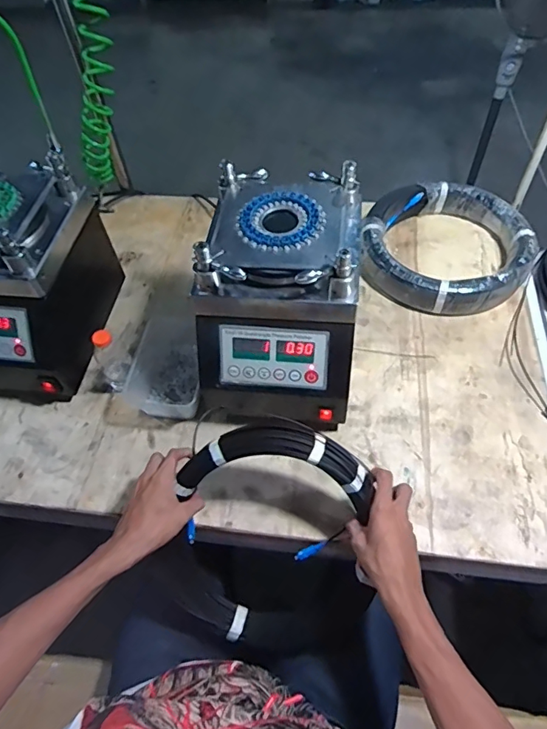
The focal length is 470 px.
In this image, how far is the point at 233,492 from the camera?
28.01 inches

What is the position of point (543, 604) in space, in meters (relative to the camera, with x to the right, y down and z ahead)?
(0.637, 0.567, 1.117)

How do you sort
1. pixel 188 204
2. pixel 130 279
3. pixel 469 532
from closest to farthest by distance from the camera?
1. pixel 469 532
2. pixel 130 279
3. pixel 188 204

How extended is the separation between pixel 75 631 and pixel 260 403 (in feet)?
1.490

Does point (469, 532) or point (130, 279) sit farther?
point (130, 279)

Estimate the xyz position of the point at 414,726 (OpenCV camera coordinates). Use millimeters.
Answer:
(179, 460, 602)

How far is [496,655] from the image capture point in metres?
1.140

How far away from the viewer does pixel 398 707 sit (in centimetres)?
63.0

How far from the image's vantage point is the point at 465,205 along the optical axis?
98.2cm

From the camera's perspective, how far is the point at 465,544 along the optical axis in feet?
2.121

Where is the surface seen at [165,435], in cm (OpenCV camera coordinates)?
(-17.6, 11.6, 77.2)

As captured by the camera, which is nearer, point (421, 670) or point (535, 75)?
point (421, 670)

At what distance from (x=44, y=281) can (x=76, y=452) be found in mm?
276

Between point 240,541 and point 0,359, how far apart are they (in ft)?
1.527

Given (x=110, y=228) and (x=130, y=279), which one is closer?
(x=130, y=279)

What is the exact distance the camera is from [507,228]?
0.924 metres

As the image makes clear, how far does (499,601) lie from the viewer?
1.153 metres

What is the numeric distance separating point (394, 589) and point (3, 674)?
15.85 inches

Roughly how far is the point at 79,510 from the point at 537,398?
0.736m

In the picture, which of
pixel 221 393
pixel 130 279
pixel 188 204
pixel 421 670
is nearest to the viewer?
pixel 421 670

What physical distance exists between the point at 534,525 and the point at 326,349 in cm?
37.6

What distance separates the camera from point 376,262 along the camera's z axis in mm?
876

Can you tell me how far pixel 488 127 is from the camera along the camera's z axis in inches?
70.14
